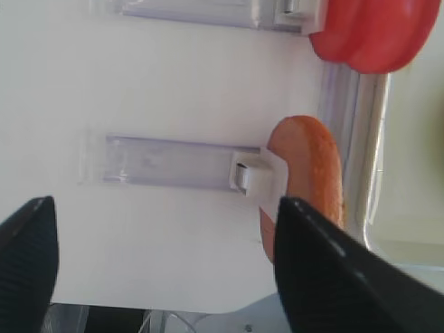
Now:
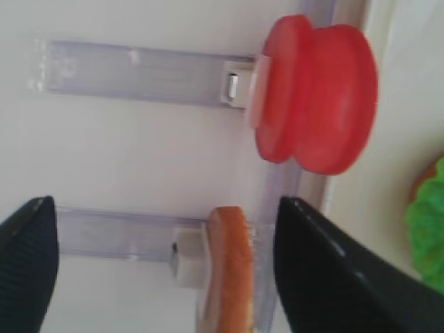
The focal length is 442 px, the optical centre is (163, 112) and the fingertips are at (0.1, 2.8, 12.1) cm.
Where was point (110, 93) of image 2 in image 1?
[173, 17]
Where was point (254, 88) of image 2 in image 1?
out of view
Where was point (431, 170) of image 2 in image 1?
out of view
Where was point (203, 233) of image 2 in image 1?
[264, 154]
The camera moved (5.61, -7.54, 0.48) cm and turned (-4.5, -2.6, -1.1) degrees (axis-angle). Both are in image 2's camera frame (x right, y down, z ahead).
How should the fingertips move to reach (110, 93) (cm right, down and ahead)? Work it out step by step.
In image 1: (173, 17)
Lens distortion: small
Corrected for the turn = (173, 17) rotated by (4.5, 2.6, 1.1) degrees = (196, -20)
Disparity in y = -20 - 93 = -113 px
Pixels from centre = -20 - 112 = -132 px
Depth = (focal length · move down - pixels from centre · move ahead) / disparity = (442 · (-7.54) - (-132) · 0.48) / (-113) = (-3332.68 - (-63.36)) / (-113) = -3269.32 / (-113) = 28.9 cm
Right of the camera = (x - centre x) · depth / focal length = (110 - 163) · 28.9 / 442 = -3.5 cm
Down from the camera = (y - centre y) · depth / focal length = (93 - 112) · 28.9 / 442 = -1.2 cm
From the fingertips = (right, down, depth) - fingertips = (-3.5, -1.2, 28.9) - (0.1, 2.8, 12.1) = (-3.6, -4.0, 16.8) cm
Would the fingertips close on that exact spot? no
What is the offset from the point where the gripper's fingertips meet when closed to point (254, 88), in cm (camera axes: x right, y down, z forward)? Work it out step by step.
In image 1: out of view, so can't triangulate
Depth ≈ 23.8 cm
Right of the camera = (x - centre x) · depth / focal length = (254 - 163) · 23.8 / 442 = 4.9 cm
Down from the camera = (y - centre y) · depth / focal length = (88 - 112) · 23.8 / 442 = -1.3 cm
From the fingertips = (right, down, depth) - fingertips = (4.9, -1.3, 23.8) - (0.1, 2.8, 12.1) = (4.8, -4.1, 11.7) cm
Would the fingertips close on that exact spot? no
